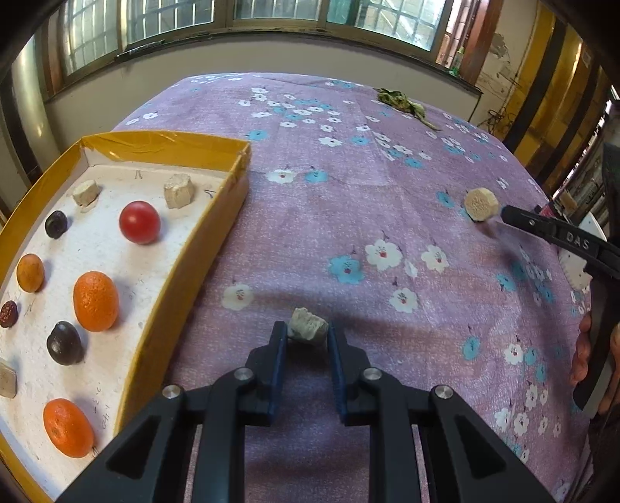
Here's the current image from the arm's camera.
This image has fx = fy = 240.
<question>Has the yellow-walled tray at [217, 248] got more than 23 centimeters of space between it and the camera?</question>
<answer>No</answer>
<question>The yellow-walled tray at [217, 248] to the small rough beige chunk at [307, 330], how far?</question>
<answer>7.5 centimeters</answer>
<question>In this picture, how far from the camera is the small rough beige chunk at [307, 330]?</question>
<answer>11.1 centimeters</answer>
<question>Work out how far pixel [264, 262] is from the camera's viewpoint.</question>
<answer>15.0 centimeters</answer>
